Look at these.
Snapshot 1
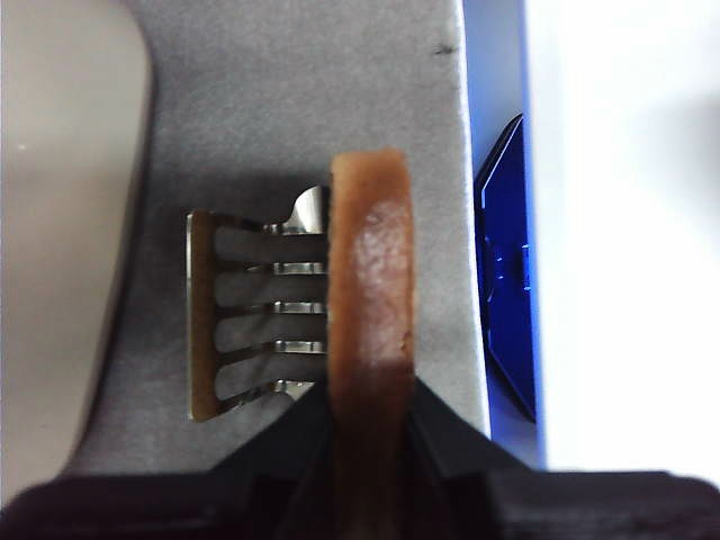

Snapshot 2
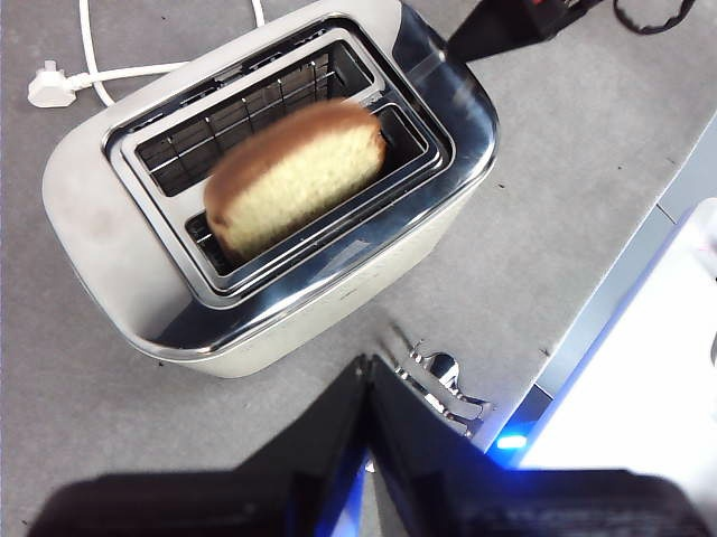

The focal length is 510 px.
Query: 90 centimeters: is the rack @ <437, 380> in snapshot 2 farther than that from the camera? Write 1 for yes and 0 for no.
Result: 0
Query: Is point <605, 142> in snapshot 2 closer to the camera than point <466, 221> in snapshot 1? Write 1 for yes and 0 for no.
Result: 0
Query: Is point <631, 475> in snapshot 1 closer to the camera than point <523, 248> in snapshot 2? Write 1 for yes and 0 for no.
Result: 1
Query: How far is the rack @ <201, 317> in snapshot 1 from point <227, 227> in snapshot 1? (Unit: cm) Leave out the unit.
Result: 7.0
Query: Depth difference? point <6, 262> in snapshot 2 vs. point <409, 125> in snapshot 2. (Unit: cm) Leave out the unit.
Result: 13.2
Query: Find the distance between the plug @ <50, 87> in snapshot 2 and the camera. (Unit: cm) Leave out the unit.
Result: 45.6
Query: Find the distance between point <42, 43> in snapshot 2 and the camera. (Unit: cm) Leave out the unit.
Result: 49.3
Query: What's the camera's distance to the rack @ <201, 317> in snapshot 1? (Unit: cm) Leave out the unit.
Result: 19.4
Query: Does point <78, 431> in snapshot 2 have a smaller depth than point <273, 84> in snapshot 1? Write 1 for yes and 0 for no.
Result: 0
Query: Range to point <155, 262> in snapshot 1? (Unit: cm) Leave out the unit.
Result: 26.1
